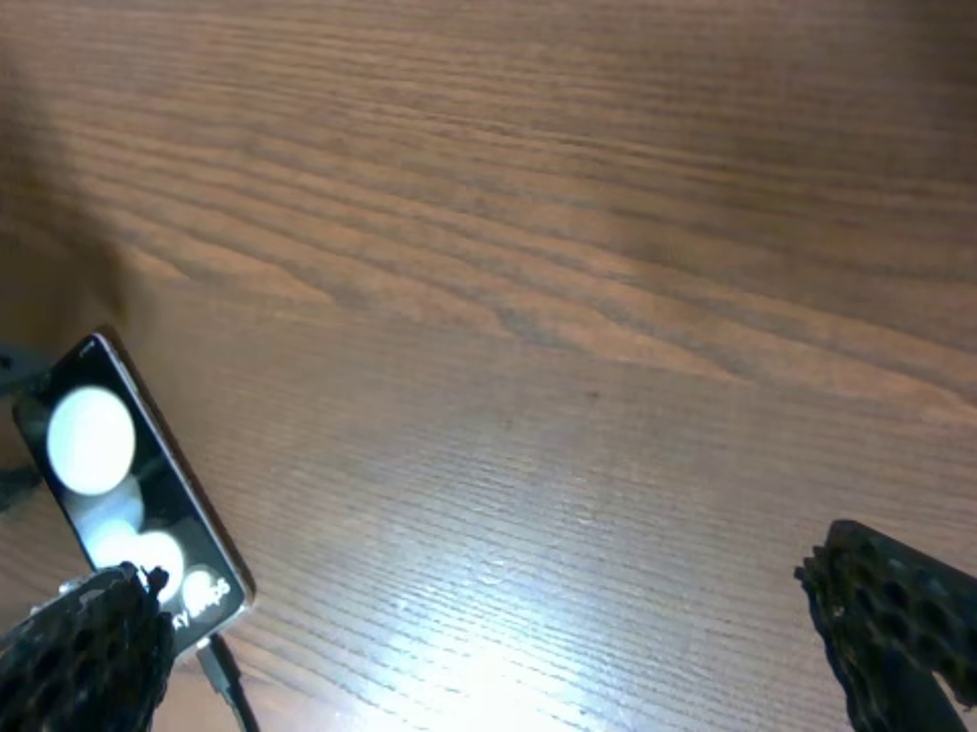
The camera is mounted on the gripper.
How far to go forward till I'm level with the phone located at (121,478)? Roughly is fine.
Approx. 20 cm.
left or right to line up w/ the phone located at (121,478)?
Left.
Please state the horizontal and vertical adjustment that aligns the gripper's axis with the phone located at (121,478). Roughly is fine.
Left by 17 cm and down by 12 cm.
